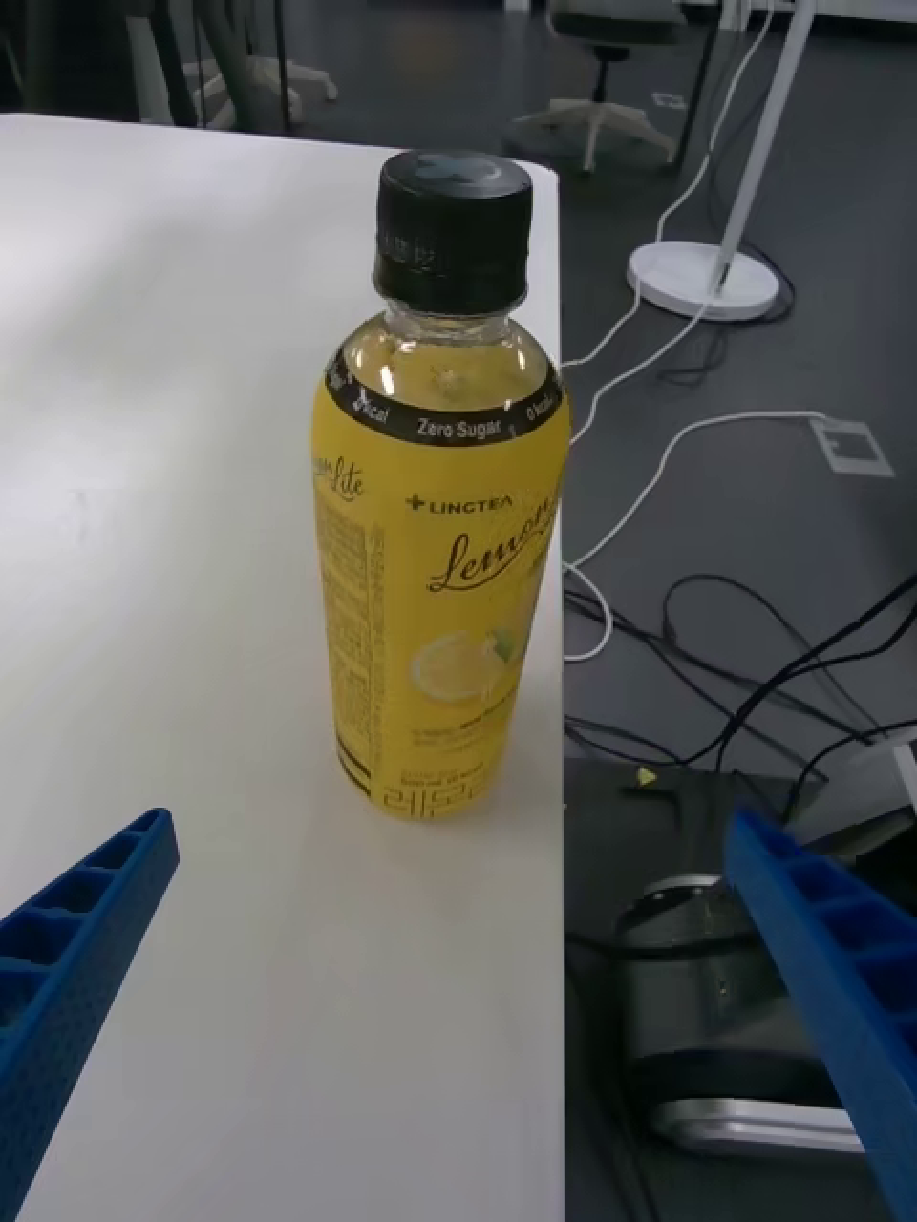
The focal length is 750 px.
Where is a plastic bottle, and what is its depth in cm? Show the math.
Position in the image: (440, 552)
Edge pixels: (314, 485), (560, 485)
Apparent span = 560 - 314 = 246 px
Real span ~ 5.9 cm
Distance = focal length * real span / apparent span = 750 * 5.9 / 246 = 18.0 cm
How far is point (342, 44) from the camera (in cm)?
411.0
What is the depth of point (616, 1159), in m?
0.614
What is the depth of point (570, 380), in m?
1.897
